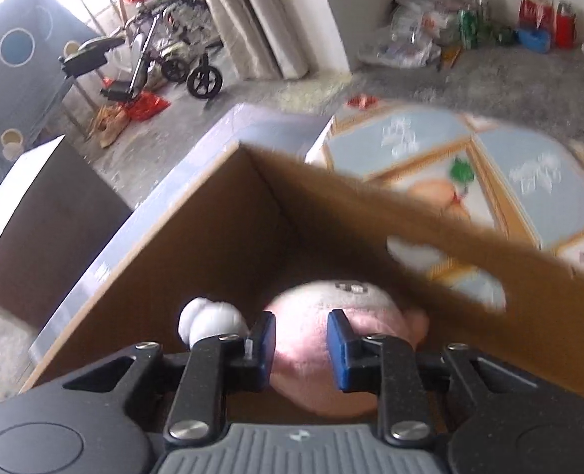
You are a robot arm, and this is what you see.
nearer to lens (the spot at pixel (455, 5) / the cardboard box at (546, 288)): The cardboard box at (546, 288).
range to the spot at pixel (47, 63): 163.4 centimetres.
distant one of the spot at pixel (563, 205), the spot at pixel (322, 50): The spot at pixel (322, 50).
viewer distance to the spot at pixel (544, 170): 28.6 centimetres.
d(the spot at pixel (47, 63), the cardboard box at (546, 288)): 235.9 centimetres.
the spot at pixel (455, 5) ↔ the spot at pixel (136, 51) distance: 141.4 centimetres.
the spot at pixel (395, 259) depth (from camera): 21.7 centimetres.
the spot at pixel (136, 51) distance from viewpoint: 148.9 centimetres.
